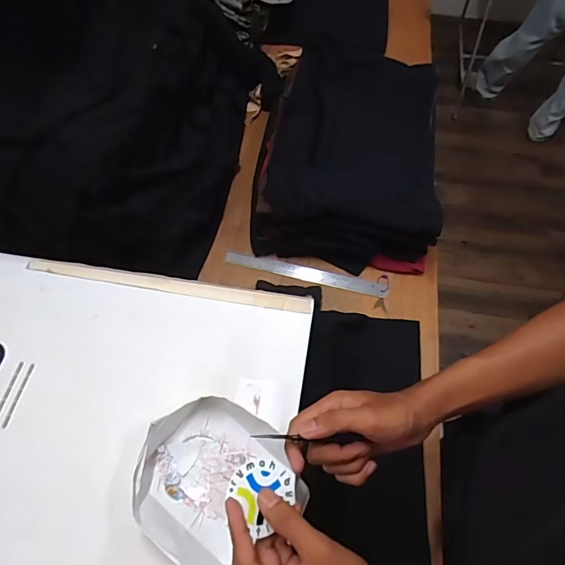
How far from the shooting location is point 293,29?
110.6 centimetres

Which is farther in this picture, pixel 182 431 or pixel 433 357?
pixel 433 357

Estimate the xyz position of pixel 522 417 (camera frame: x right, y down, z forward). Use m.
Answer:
(0.228, 0.128, 0.392)

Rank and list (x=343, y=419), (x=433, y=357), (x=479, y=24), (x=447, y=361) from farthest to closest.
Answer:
(x=479, y=24), (x=447, y=361), (x=433, y=357), (x=343, y=419)

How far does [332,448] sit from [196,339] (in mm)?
270

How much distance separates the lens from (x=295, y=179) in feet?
2.679

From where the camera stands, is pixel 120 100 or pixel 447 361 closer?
pixel 120 100

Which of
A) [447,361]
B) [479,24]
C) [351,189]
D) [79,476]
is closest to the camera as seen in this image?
[79,476]

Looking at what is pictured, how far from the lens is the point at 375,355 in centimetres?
71.3

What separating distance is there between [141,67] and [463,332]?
1367mm

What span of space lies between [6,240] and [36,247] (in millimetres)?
61

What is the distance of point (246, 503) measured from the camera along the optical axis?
1.163 ft

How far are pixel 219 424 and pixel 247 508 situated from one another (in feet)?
0.632

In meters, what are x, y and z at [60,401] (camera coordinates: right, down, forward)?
(-0.288, 0.154, 0.575)

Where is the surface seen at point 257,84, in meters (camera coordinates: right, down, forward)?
(-0.060, -0.493, 1.048)

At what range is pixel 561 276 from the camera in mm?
1646

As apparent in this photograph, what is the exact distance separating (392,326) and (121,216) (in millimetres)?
502

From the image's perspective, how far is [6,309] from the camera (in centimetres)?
62.0

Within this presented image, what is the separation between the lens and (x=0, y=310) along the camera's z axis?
0.620 m

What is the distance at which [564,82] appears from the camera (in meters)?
1.860

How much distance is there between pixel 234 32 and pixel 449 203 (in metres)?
1.215

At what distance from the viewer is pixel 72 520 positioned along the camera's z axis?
1.669 ft
